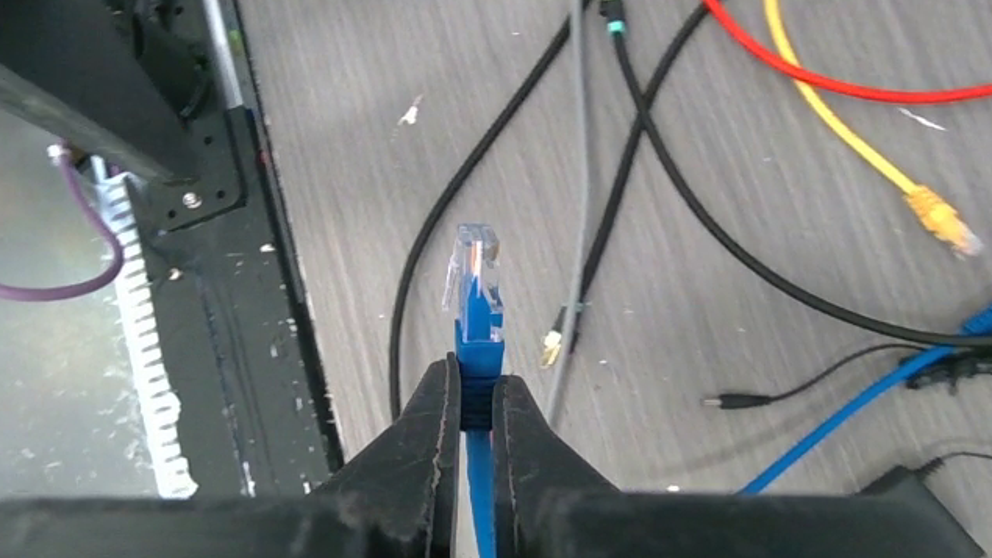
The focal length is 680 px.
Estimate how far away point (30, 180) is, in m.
0.51
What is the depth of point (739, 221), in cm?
38.1
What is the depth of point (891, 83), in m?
0.37
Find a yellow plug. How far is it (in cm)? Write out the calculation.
Position in the image: (939, 218)
Edges: (912, 191), (975, 254)
Span in pixels = √((975 - 912)² + (254 - 191)²) = 89 px
True span ≈ 4.3 cm
Depth = focal length · true span / span in pixels = 680 · 4.3 / 89 = 32.9 cm
